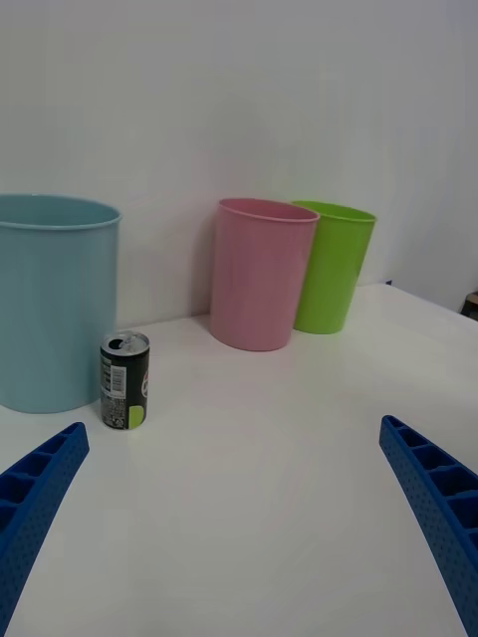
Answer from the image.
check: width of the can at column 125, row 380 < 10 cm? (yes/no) Yes.
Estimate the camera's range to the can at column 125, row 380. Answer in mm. In this image, the depth of the can at column 125, row 380 is roughly 415 mm.
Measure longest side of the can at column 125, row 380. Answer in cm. Measured along its longest side, the can at column 125, row 380 is about 11.1 cm.
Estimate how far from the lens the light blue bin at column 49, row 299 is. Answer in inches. In camera coordinates, the light blue bin at column 49, row 299 has a depth of 15.5 in.
